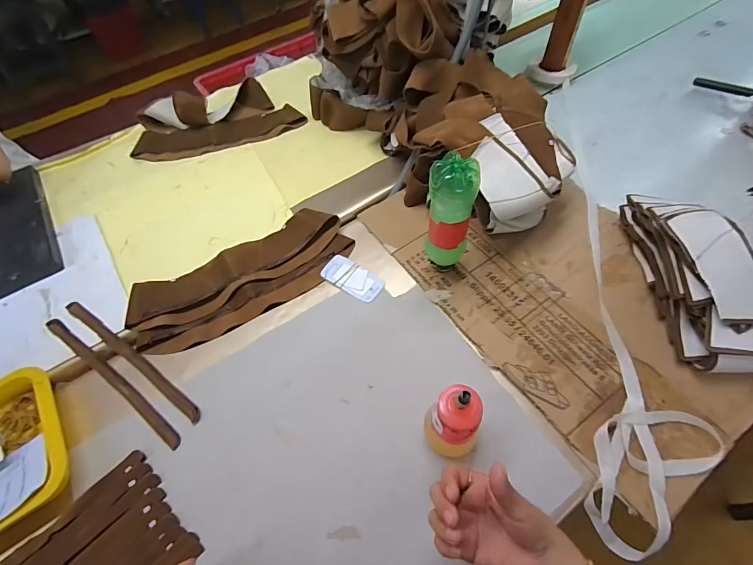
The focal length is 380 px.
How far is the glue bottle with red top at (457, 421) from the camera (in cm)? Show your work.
Endpoints: (454, 384), (454, 458)
Actual size ≈ 8.3 cm
Size in the image = 458 - 384 = 74 px
Depth = focal length × actual size / size in the image = 380 × 8.3 / 74 = 42.6 cm
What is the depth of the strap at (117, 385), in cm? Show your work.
Endpoints: (52, 320), (179, 444)
Actual size ≈ 26.1 cm
Size in the image = √((179 - 52)² + (444 - 320)²) = 177 px
Depth = focal length × actual size / size in the image = 380 × 26.1 / 177 = 56.0 cm
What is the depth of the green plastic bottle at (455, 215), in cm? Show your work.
Endpoints: (455, 151), (448, 268)
Actual size ≈ 16.6 cm
Size in the image = √((455 - 448)² + (268 - 151)²) = 117 px
Depth = focal length × actual size / size in the image = 380 × 16.6 / 117 = 53.9 cm
